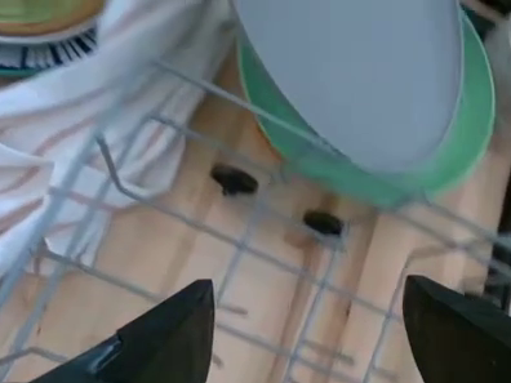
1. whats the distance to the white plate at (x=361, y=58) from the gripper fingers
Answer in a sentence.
Measured from the fingertips, the white plate at (x=361, y=58) is 11.7 inches away.
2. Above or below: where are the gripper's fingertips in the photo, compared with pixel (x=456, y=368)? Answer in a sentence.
The gripper's fingertips appear above pixel (x=456, y=368) in the photo.
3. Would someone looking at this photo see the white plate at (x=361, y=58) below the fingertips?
No.
